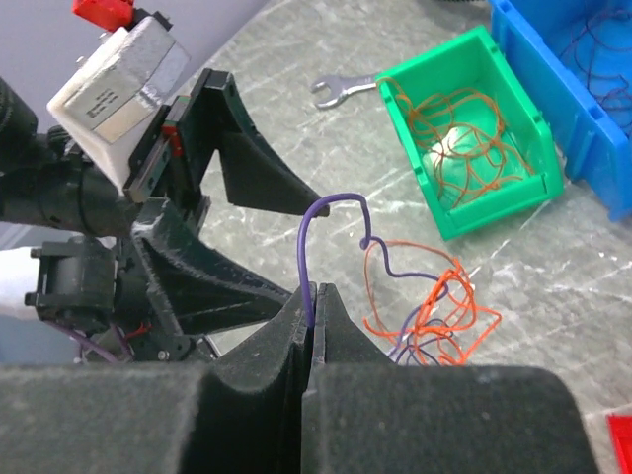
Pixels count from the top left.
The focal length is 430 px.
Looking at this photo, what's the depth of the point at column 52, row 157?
23.1 centimeters
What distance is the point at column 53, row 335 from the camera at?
59.5 centimeters
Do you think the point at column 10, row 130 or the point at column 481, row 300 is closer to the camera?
the point at column 10, row 130
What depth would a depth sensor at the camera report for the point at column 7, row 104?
20.8 centimeters
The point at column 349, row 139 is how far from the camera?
52.7 centimeters
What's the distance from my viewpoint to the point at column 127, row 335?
53.7 centimeters
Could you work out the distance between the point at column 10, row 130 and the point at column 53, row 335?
47.4 centimeters
